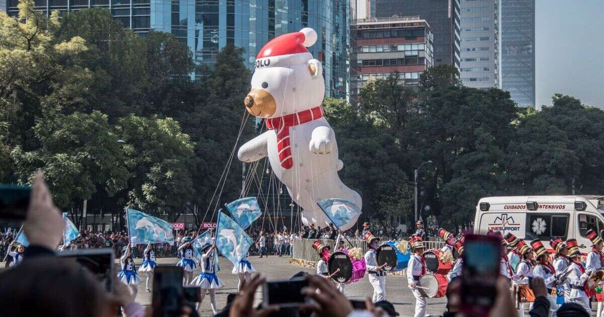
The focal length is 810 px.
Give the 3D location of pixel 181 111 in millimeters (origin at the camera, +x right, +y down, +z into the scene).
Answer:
(-7709, -2977, 51500)

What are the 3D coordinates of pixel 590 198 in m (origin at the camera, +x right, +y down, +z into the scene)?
(8.43, 1.17, 23.56)

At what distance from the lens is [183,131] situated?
49656mm

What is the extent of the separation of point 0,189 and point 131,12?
2700 inches

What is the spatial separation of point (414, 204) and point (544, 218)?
27.8 m

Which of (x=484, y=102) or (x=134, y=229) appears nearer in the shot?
(x=134, y=229)

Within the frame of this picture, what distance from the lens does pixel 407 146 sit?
2172 inches

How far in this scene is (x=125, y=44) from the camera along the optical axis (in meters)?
49.4

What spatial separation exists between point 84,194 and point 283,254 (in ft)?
41.9

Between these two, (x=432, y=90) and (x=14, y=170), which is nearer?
(x=14, y=170)

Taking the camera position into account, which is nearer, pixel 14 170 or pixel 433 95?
pixel 14 170

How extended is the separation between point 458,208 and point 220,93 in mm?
17317

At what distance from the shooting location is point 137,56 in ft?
164

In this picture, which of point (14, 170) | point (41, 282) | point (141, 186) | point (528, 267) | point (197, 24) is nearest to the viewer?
point (41, 282)

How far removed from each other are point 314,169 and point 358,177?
2475cm

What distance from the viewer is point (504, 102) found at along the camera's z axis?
171 ft

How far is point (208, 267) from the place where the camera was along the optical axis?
17.8m

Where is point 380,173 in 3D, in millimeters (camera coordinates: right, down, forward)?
(4987, 946, 51312)

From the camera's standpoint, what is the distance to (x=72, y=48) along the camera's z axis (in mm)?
41250

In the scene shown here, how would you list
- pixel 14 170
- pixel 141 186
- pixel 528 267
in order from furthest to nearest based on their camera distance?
pixel 141 186
pixel 14 170
pixel 528 267

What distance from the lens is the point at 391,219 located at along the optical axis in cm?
5962

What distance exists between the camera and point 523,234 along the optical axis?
2402 centimetres

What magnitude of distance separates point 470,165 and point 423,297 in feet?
115
